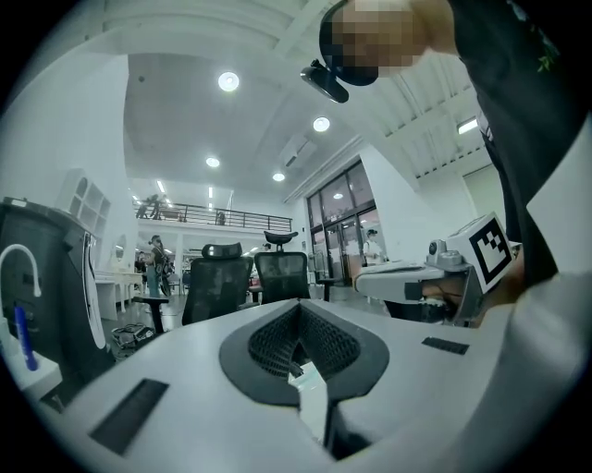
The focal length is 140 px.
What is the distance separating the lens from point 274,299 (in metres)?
1.18

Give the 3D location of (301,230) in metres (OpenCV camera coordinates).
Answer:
(0.233, -0.188, 7.145)

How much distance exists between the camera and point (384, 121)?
147.1 centimetres

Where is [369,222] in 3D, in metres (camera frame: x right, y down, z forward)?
(2.520, -0.414, 4.489)

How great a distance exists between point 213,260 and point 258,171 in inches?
240.53

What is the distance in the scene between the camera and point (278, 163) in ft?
19.48

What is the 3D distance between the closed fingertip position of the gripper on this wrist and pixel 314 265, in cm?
655.4

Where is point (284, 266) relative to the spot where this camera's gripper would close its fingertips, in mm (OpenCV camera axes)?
(-129, 273, 1262)

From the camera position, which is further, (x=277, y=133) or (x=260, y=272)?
(x=277, y=133)

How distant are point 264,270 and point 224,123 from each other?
209.73 inches

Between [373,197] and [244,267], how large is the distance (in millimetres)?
4755

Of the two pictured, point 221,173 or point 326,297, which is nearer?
point 326,297

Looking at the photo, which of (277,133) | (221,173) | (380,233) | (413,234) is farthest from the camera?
(221,173)

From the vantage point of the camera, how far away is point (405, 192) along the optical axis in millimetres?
3168

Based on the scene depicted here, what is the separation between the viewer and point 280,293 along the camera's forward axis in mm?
1223

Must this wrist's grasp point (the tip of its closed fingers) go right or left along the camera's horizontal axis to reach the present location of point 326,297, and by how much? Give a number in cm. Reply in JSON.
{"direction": "right", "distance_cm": 24.7}

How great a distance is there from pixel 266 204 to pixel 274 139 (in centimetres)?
342.9

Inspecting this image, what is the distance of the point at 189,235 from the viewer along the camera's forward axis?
4683 mm

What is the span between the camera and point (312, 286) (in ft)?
21.11

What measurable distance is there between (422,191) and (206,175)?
26.972 ft

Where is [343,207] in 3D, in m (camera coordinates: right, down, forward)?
(1.914, -1.091, 5.454)

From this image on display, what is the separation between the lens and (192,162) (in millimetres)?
4826

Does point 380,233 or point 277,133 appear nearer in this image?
point 380,233

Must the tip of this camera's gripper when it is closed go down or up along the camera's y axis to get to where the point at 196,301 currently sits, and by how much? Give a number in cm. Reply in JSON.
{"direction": "down", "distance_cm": 44.8}

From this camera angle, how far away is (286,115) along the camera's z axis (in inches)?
151.45

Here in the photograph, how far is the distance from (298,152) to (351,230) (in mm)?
3770

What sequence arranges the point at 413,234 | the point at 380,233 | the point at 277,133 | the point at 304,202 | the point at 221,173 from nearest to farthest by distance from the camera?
the point at 413,234, the point at 380,233, the point at 277,133, the point at 221,173, the point at 304,202
